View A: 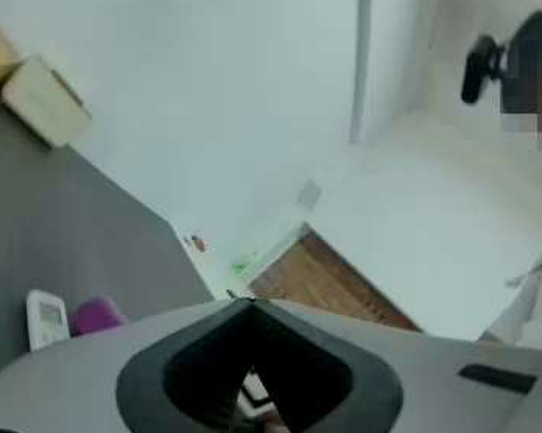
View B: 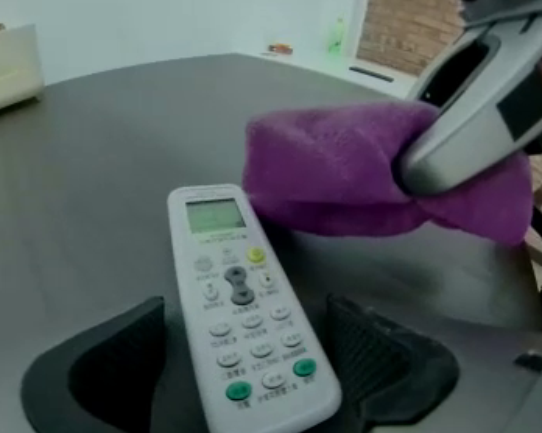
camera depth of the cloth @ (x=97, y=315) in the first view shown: 25.0 centimetres.
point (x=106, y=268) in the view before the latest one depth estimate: 39.8 centimetres.
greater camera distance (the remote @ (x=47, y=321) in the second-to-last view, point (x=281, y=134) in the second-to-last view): Point (x=281, y=134) in the second-to-last view.
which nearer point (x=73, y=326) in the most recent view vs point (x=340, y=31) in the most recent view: Point (x=73, y=326) in the most recent view.
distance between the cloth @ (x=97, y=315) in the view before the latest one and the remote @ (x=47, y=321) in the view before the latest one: 6.6 centimetres.
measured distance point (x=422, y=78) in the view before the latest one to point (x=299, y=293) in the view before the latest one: 230.9 centimetres.
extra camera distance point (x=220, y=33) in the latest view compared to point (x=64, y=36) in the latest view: 32.7 centimetres.
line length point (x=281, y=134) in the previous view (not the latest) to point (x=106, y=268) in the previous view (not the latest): 102.9 centimetres.
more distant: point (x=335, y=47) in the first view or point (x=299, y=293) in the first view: Point (x=299, y=293) in the first view.
